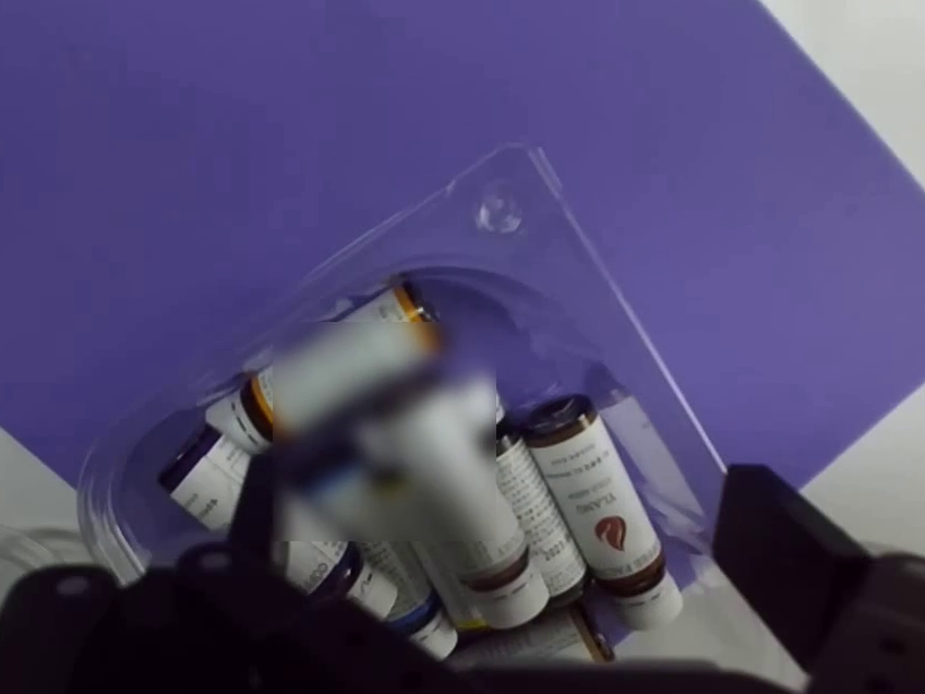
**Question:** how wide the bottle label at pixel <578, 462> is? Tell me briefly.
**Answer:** Something like 24 mm.

